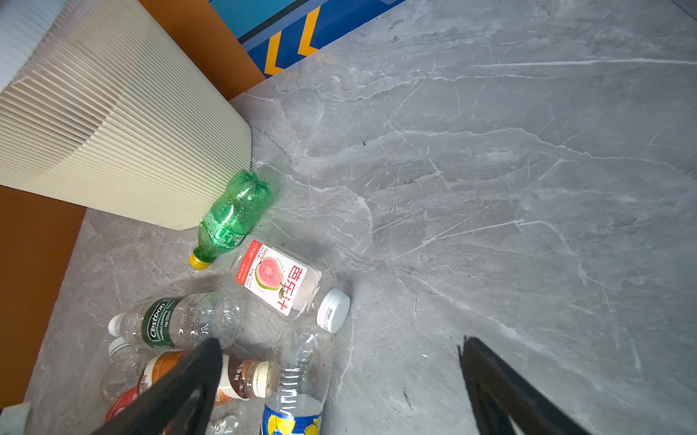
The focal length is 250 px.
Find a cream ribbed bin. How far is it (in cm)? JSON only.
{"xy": [124, 138], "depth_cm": 26.4}
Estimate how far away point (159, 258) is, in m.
0.452
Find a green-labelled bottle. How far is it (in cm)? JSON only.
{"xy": [236, 210], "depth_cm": 33.8}
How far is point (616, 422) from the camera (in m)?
0.179
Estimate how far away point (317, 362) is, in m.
0.244
